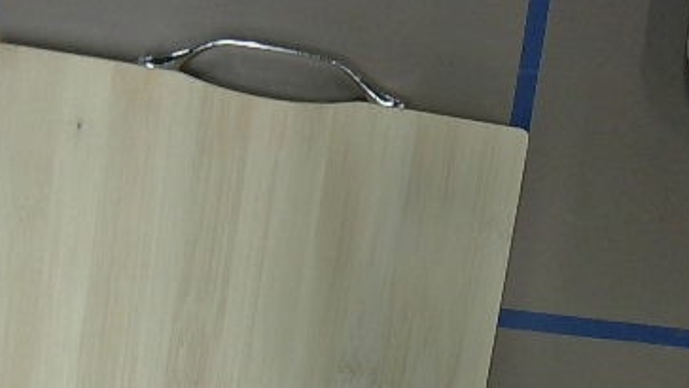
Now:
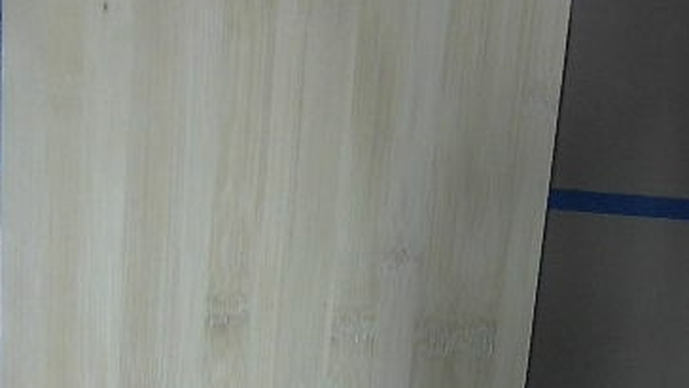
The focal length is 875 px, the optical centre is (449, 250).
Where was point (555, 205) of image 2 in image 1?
[502, 324]
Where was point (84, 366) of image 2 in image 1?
out of view
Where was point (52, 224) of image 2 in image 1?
[11, 330]
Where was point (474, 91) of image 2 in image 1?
[432, 219]
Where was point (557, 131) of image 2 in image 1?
[508, 256]
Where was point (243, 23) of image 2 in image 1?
[214, 145]
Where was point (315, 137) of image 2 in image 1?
[278, 255]
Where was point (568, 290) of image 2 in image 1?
out of view
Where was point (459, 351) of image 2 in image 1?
out of view
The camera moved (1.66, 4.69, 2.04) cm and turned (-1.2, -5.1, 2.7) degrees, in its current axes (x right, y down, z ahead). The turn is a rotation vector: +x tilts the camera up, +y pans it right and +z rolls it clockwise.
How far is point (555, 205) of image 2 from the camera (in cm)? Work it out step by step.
Match in image 1: (502, 324)
Lens distortion: small
With the camera's turn undone = (502, 324) rotated by (1.2, 5.1, -2.7) degrees = (584, 302)
Shift in y = 302 − 205 = 97 px
Pixels from centre = 302 − 250 = 52 px
Depth = (focal length × move down − pixels from centre × move ahead) / shift = (875 × 4.69 − 52 × 2.04) / 97 = (4103.75 − 106.08) / 97 = 3997.67 / 97 = 41.2 cm
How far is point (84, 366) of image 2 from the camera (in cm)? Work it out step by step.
Match in image 1: out of view, so can't triangulate
Depth by eye ≈ 39.6 cm
